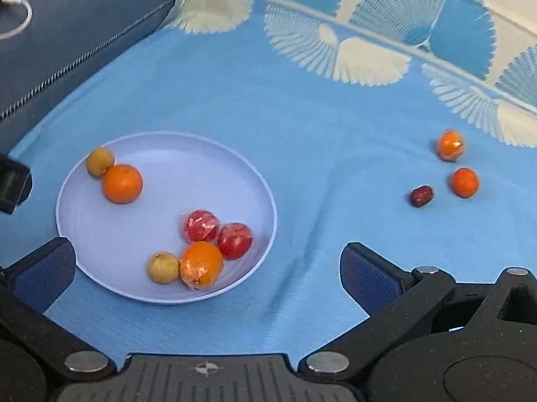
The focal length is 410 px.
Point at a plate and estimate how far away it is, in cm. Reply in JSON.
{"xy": [211, 158], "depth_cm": 42.4}
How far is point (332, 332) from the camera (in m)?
0.298
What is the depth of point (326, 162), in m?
0.459
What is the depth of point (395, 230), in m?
0.388
